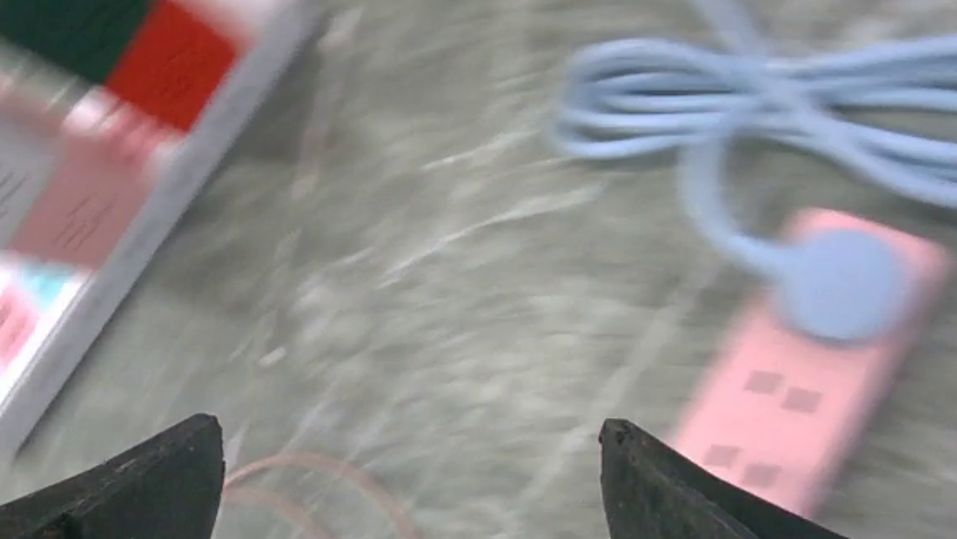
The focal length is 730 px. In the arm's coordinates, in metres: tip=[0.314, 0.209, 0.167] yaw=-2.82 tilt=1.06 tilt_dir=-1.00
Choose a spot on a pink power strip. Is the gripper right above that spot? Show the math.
Pink power strip: pixel (790, 392)
Going straight down, the gripper lands at: (585, 436)
Error right in the image: about 0.075 m
Error up in the image: about 0.013 m
Image right, in the arm's axes = (cos(yaw), sin(yaw)) = (cos(-2.82), sin(-2.82)) = (-0.949, -0.316)
Image up, in the arm's axes = (-sin(yaw), cos(yaw)) = (0.316, -0.949)
Move = error right * image right + error up * image up = 0.075 * (-0.949, -0.316) + 0.013 * (0.316, -0.949) = (-0.067, -0.036) m
New position = tip + move = (0.314, 0.209) + (-0.067, -0.036) = (0.247, 0.173) m
Length of the move = sqrt((-0.067)^2 + (-0.036)^2) = 0.076 m
Lined up (within 0.02 m)? 0.076 >= 0.02, so no
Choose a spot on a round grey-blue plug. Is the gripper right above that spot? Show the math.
Round grey-blue plug: pixel (844, 283)
Going straight down, the gripper lands at: (585, 436)
Error right in the image: about 0.092 m
Error up in the image: about 0.046 m
Image right, in the arm's axes = (cos(yaw), sin(yaw)) = (cos(-2.82), sin(-2.82)) = (-0.949, -0.316)
Image up, in the arm's axes = (-sin(yaw), cos(yaw)) = (0.316, -0.949)
Move = error right * image right + error up * image up = 0.092 * (-0.949, -0.316) + 0.046 * (0.316, -0.949) = (-0.073, -0.073) m
New position = tip + move = (0.314, 0.209) + (-0.073, -0.073) = (0.241, 0.136) m
Length of the move = sqrt((-0.073)^2 + (-0.073)^2) = 0.103 m
Lined up (within 0.02 m)? 0.103 >= 0.02, so no
